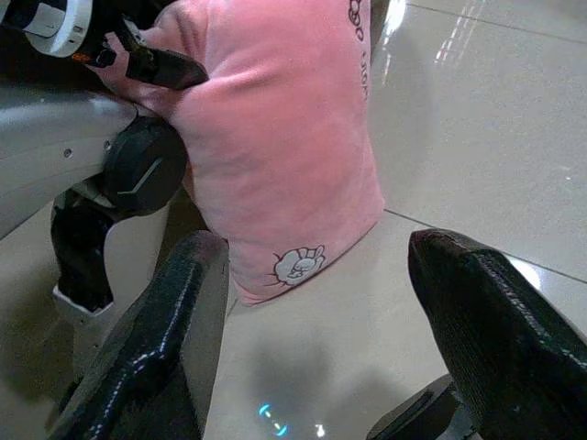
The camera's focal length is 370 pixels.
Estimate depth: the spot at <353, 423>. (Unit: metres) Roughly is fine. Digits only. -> 0.45
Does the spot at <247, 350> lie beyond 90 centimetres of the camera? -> No
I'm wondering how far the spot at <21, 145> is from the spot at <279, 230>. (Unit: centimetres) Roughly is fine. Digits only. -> 25
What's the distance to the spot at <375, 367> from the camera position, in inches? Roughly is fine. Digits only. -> 19
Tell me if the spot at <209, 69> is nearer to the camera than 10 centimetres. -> No
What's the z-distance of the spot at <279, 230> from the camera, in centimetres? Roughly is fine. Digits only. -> 42
